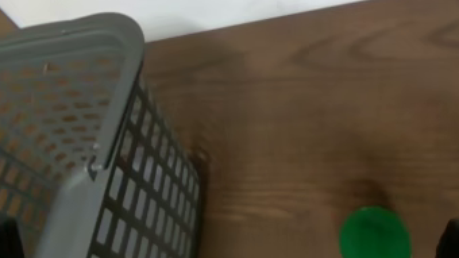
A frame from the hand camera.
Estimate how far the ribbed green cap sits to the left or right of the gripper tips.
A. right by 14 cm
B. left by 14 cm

A

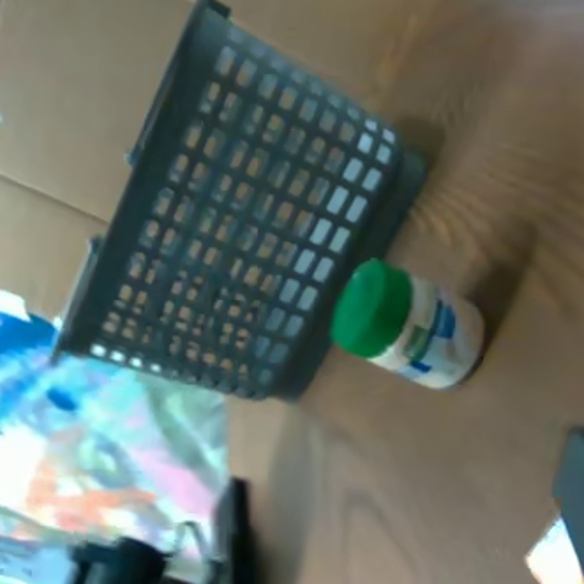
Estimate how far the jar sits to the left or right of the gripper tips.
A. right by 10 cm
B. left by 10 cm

A

